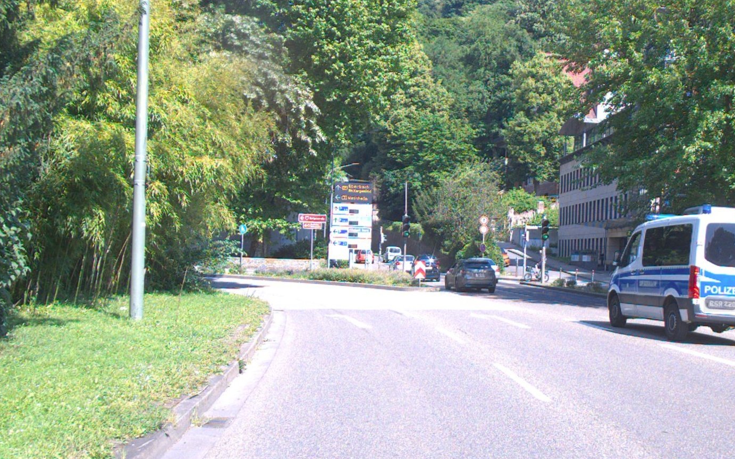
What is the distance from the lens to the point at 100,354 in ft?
34.0

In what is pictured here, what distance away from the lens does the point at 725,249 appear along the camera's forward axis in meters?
15.7

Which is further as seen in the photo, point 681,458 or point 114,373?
point 114,373

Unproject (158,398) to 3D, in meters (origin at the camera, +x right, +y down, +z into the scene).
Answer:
(-1.88, 1.46, 7.84)

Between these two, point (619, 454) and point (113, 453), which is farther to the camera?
point (619, 454)

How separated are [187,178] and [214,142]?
253cm

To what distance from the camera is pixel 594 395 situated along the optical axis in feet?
30.3

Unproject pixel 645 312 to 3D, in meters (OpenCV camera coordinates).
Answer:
(5.82, 1.65, 17.63)

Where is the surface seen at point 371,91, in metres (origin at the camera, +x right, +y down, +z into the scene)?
(0.34, -9.34, 61.23)

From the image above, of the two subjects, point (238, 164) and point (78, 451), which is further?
point (238, 164)

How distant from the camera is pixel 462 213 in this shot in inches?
2495

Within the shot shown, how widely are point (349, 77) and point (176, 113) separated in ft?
134

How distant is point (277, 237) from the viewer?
73206mm

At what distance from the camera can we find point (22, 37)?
1469 cm

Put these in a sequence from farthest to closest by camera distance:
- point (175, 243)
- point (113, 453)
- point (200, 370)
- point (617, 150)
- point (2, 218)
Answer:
point (617, 150) → point (175, 243) → point (2, 218) → point (200, 370) → point (113, 453)

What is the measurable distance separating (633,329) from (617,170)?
1278 centimetres

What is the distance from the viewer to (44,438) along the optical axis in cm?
594

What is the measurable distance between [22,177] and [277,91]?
22.1 metres

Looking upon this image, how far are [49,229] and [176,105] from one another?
20.5ft

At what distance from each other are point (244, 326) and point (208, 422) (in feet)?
26.4

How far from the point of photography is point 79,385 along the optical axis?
8.32 meters

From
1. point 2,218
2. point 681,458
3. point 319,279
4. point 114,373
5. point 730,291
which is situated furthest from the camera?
point 319,279

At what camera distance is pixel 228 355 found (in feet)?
37.1
